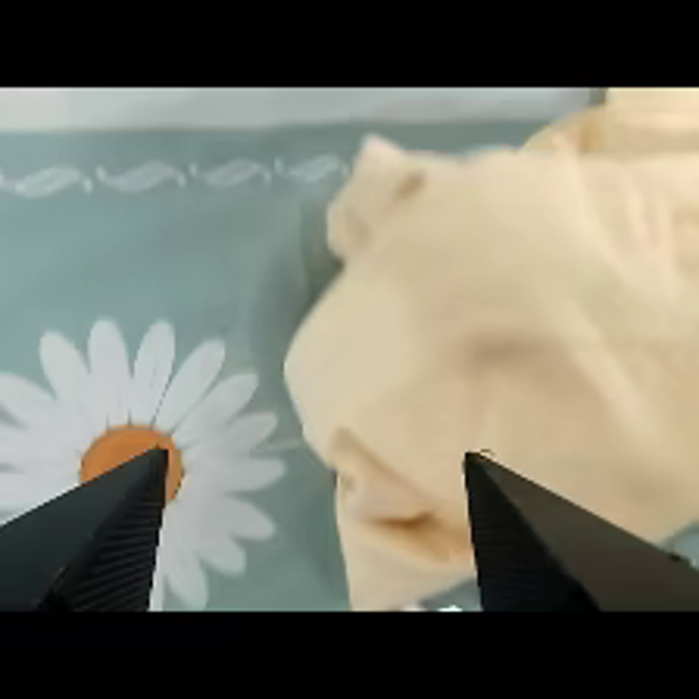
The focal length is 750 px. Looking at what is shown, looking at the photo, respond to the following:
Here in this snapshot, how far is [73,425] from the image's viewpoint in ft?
0.894

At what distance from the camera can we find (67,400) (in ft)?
0.891

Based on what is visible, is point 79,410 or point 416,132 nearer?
point 79,410

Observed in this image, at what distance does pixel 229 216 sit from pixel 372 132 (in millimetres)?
75

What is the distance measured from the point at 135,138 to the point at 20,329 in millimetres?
82

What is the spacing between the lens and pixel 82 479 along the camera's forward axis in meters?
0.275

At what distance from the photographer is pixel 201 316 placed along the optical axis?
29.0cm

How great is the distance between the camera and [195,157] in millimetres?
288

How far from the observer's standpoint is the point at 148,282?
0.282 meters

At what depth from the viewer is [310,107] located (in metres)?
0.306

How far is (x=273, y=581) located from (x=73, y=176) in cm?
17.6

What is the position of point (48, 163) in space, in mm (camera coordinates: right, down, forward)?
(-99, -71, 267)

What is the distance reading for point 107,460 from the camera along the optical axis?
0.278m

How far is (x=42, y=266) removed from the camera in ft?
0.875

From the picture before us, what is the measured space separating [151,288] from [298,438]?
0.084 metres

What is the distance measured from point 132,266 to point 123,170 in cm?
3.6

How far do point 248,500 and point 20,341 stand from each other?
4.15 inches

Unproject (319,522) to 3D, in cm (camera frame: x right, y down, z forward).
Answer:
(-0.2, 6.7, 31.3)

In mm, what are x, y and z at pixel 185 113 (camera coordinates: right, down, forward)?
(-53, -95, 286)
